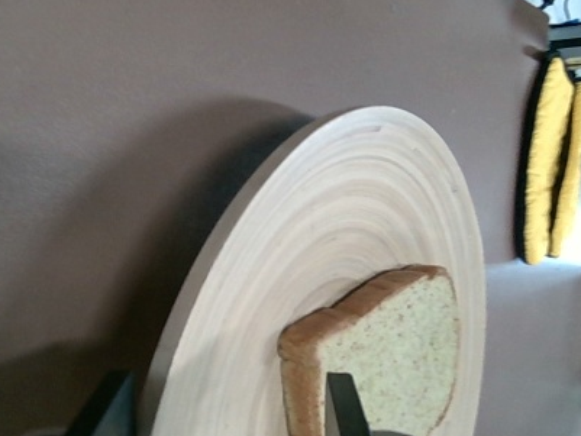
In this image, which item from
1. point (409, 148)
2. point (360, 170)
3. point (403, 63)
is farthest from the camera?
point (403, 63)

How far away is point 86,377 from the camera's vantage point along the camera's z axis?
7.56 inches

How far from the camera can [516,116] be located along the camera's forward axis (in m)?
0.595

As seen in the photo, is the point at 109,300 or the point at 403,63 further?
the point at 403,63

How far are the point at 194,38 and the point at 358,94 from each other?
0.444 feet

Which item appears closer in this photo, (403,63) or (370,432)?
(370,432)

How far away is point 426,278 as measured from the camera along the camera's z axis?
1.061 feet

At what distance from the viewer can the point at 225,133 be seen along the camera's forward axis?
0.242 m

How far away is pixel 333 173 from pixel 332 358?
0.085m

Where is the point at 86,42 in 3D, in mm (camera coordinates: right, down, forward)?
(-68, -58, 183)

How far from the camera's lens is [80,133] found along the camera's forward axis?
183 millimetres

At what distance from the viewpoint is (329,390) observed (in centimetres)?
15.0

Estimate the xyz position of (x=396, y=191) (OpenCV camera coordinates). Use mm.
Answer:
(56, -14, 303)

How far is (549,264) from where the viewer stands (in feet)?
2.522

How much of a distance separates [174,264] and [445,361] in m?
0.203

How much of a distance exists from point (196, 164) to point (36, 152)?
0.070m

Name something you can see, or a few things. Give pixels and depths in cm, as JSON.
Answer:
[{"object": "bread", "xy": [390, 348], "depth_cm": 30.1}, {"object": "plate", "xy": [274, 290], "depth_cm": 24.2}]

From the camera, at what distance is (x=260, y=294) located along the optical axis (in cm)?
22.9
